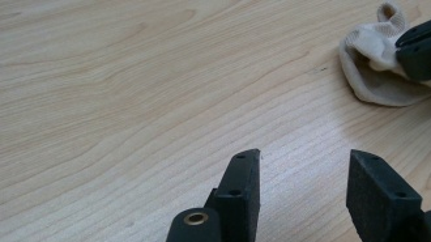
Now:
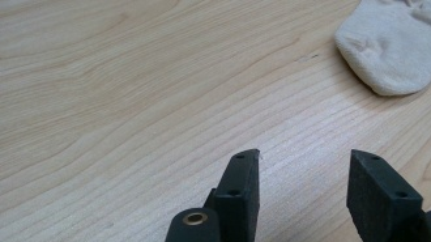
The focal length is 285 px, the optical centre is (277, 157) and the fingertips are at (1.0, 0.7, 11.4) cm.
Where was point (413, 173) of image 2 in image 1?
[417, 182]
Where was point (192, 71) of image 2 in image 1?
[208, 80]
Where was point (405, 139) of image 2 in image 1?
[409, 150]
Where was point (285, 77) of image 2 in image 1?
[295, 88]
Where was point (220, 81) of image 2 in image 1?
[234, 90]
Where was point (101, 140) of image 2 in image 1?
[122, 143]
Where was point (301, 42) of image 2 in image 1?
[310, 55]
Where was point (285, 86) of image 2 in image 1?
[296, 97]
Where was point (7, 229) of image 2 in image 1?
[33, 225]
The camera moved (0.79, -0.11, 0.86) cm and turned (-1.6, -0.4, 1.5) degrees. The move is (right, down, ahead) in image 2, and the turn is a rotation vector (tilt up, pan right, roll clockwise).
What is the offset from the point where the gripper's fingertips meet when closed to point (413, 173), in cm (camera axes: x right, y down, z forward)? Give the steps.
Same point in image 1: (417, 182)
Lens distortion: small
With the camera's turn undone = (417, 182) rotated by (1.6, 0.4, -1.5) degrees = (420, 170)
Disparity in x = 420 - 413 = 7 px, too small to triangulate
Depth by eye ~ 15.3 cm
Right of the camera = (x - centre x) * depth / focal length = (413 - 277) * 15.3 / 285 = 7.3 cm
Down from the camera = (y - centre y) * depth / focal length = (173 - 157) * 15.3 / 285 = 0.9 cm
From the fingertips = (right, down, depth) - fingertips = (7.3, 0.9, 15.3) - (1.0, 0.7, 11.4) = (6.3, 0.2, 3.9) cm
If I closed now, would that point be between the fingertips? no
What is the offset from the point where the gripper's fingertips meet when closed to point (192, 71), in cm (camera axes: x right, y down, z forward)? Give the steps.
Same point in image 1: (208, 80)
Lens distortion: small
With the camera's turn undone = (208, 80) rotated by (1.6, 0.4, -1.5) degrees = (207, 73)
Disparity in x = 207 - 192 = 15 px
Pixels from centre = 207 - 277 = -70 px
Depth = (focal length * move right - pixels from centre * move ahead) / disparity = (285 * 0.79 - (-70) * 0.86) / 15 = (225.15 - (-60.2)) / 15 = 285.35 / 15 = 19.0 cm
Right of the camera = (x - centre x) * depth / focal length = (192 - 277) * 19.0 / 285 = -5.7 cm
Down from the camera = (y - centre y) * depth / focal length = (71 - 157) * 19.0 / 285 = -5.7 cm
From the fingertips = (right, down, depth) - fingertips = (-5.7, -5.7, 19.0) - (1.0, 0.7, 11.4) = (-6.7, -6.4, 7.6) cm
If I closed now, would that point be between the fingertips? no
